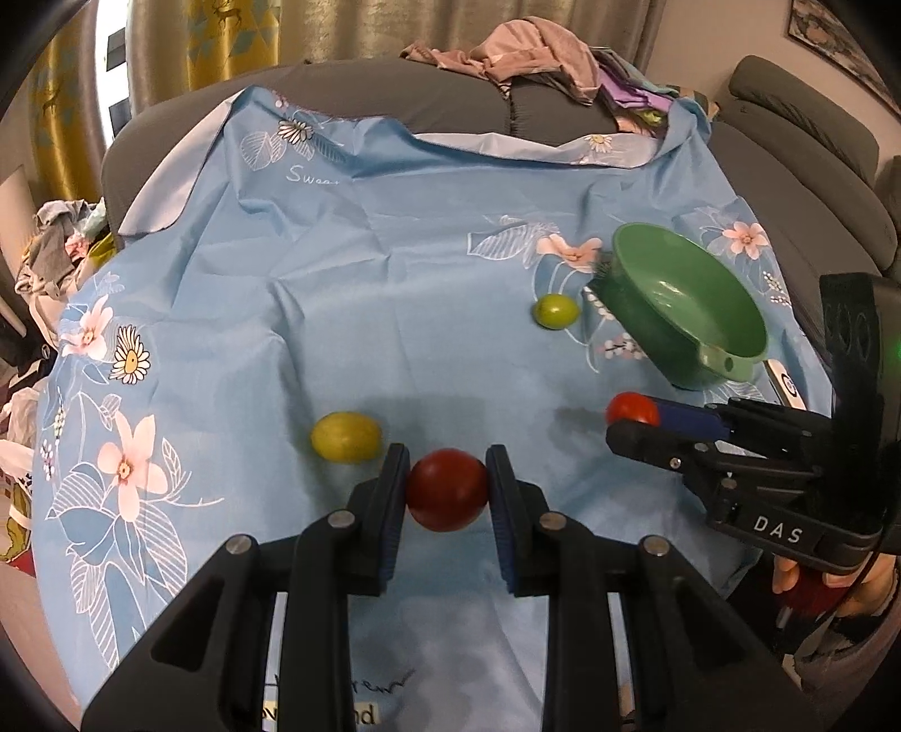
the yellow fruit at <342, 436> aperture needed (millimeters): 32
deeper of the dark red tomato at <449, 483> and the blue flowered cloth: blue flowered cloth
depth of the yellow fruit at <342, 436> (millimeters): 196
